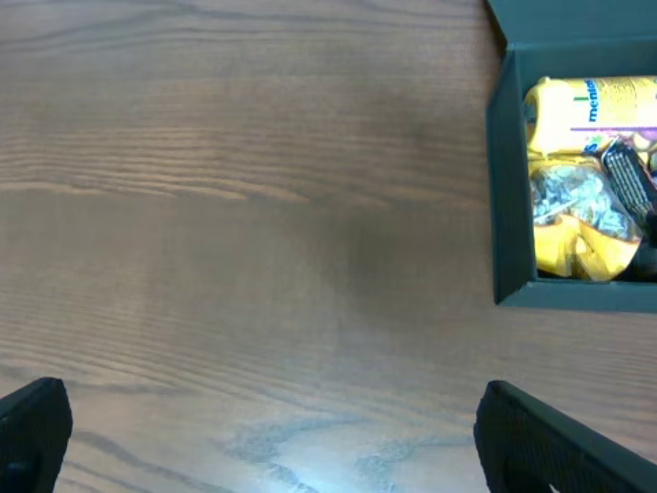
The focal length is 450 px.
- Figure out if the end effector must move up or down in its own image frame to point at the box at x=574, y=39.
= up
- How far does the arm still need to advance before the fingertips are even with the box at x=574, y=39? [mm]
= 288
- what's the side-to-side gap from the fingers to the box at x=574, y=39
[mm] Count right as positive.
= 224
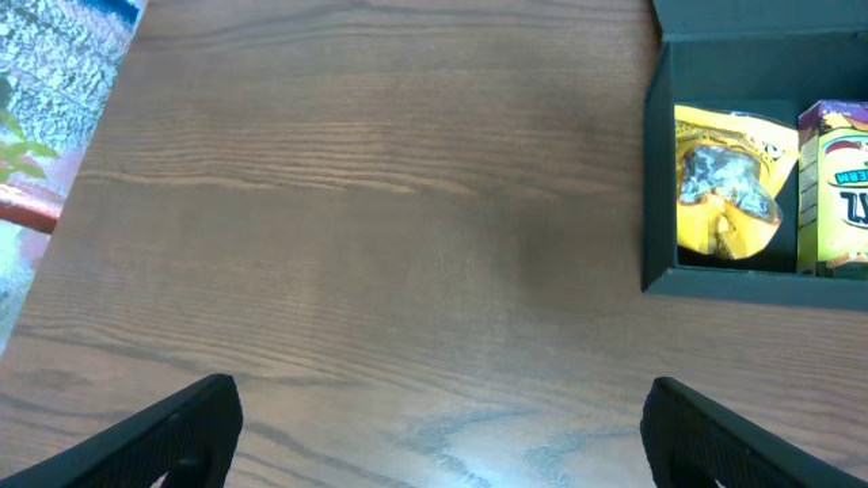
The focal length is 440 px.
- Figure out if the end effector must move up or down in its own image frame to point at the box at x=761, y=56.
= up
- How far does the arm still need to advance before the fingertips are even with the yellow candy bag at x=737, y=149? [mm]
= 252
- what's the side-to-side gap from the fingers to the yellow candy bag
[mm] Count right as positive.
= 222
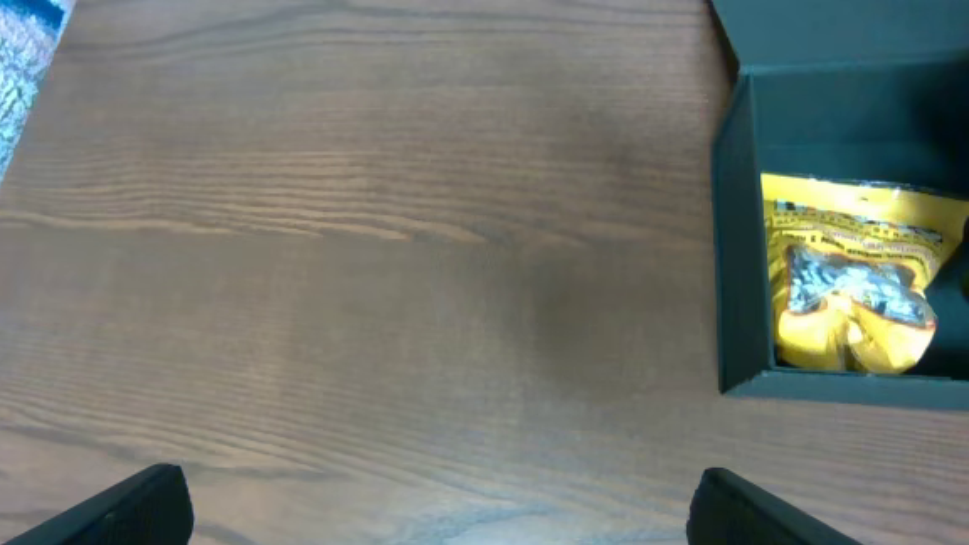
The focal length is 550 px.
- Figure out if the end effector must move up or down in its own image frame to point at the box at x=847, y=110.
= up
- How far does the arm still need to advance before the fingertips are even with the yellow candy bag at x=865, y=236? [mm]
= 229
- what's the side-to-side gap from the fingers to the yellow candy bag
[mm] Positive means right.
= 250
